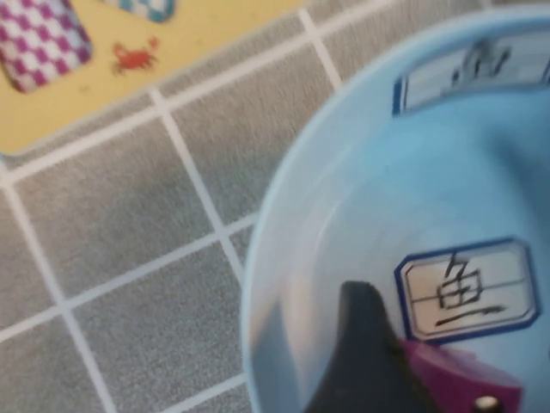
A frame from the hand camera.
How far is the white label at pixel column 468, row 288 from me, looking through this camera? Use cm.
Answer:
14.4
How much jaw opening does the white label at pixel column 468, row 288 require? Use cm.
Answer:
2.4
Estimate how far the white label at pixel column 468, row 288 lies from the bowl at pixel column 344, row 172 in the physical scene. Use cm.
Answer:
4.7
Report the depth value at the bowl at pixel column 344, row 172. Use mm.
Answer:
136
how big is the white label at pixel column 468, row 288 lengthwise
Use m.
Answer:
0.037
